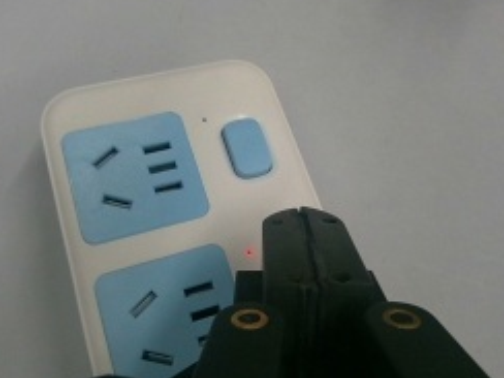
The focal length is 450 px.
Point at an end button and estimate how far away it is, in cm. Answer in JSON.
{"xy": [246, 147], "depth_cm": 13.2}
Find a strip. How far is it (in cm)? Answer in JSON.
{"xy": [131, 176], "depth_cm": 12.4}
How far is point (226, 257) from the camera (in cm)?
12.0
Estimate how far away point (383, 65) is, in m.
0.187
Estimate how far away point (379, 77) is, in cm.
18.4
